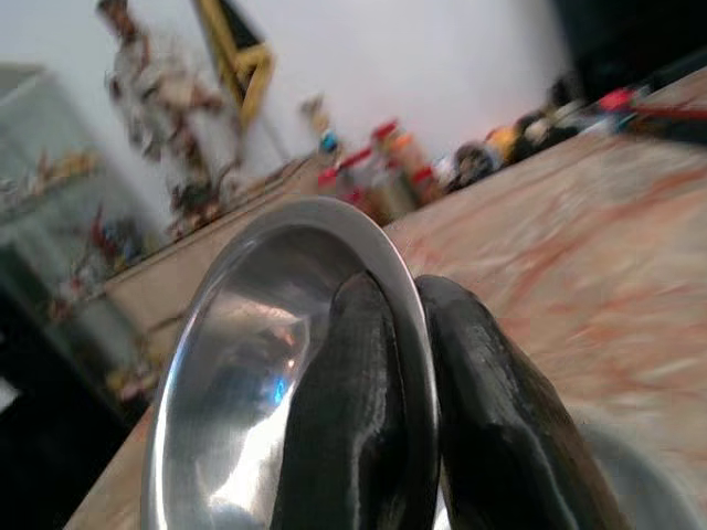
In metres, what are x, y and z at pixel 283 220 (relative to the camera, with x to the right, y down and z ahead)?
(-0.020, -0.012, 0.135)

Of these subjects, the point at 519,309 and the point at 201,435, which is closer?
the point at 201,435

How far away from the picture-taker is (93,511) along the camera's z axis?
20.44 inches

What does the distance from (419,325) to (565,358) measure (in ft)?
1.086

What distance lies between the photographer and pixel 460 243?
0.668m

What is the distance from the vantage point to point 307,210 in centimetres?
12.5

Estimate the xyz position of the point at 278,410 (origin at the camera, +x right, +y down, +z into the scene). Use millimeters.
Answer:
(-24, 50, 151)

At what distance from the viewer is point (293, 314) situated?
0.151m

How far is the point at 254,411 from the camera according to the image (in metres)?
0.149

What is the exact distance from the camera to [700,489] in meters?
0.218

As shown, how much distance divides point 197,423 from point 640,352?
31.6 centimetres

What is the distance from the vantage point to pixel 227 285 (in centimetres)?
15.4

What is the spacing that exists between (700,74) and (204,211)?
3.735ft

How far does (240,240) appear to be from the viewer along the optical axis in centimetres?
15.0

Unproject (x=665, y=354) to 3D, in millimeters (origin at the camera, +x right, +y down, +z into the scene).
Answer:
(222, 66, 311)

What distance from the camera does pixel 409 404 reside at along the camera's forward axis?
70 mm

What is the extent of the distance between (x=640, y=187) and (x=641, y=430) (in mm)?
379

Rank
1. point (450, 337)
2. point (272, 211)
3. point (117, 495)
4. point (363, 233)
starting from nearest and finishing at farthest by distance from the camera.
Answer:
1. point (450, 337)
2. point (363, 233)
3. point (272, 211)
4. point (117, 495)

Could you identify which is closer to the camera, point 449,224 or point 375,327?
point 375,327

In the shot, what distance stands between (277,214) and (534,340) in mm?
327

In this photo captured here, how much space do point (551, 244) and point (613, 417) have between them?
0.278 m

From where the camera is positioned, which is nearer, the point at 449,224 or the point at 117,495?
the point at 117,495

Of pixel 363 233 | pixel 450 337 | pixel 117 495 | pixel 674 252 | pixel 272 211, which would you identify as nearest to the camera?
pixel 450 337
